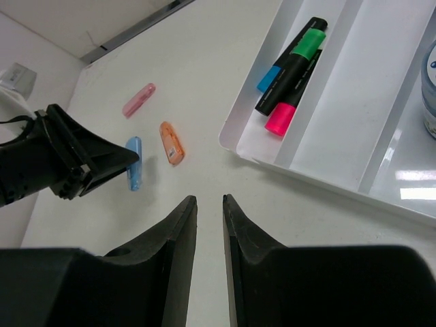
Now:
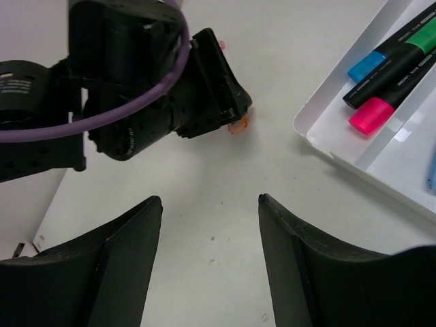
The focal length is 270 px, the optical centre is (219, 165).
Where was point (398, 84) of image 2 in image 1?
[295, 88]
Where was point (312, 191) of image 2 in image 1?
[250, 199]
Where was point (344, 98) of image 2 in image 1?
[256, 108]
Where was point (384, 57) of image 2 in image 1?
[280, 68]
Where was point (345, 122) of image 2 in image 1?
[264, 129]
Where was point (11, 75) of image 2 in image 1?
moved
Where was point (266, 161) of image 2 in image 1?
[206, 182]
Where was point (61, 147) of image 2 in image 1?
out of view
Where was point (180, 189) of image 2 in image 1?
[135, 230]
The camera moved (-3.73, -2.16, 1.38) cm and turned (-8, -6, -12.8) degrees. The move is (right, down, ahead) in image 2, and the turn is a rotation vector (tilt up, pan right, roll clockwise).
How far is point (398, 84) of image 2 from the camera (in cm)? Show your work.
Same point in image 1: (295, 88)
Lens distortion: small
With the camera's turn undone = (295, 88) rotated by (8, 6, 12.8) degrees = (352, 66)
Parallax in x = 352 − 398 = -46 px
Pixels from centre = 352 − 219 = 133 px
Depth = (focal length × move right − pixels from centre × move ahead) ÷ parallax = (270 × (-3.73) − 133 × 1.38) ÷ (-46) = (-1007.1 − 183.54) ÷ (-46) = -1190.64 ÷ (-46) = 25.9 cm
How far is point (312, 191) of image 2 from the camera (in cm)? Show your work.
Same point in image 1: (250, 199)
Lens distortion: small
With the camera's turn undone = (250, 199) rotated by (8, 6, 12.8) degrees = (274, 171)
Parallax in x = 274 − 312 = -38 px
Pixels from centre = 274 − 219 = 55 px
Depth = (focal length × move right − pixels from centre × move ahead) ÷ parallax = (270 × (-3.73) − 55 × 1.38) ÷ (-38) = (-1007.1 − 75.9) ÷ (-38) = -1083 ÷ (-38) = 28.5 cm
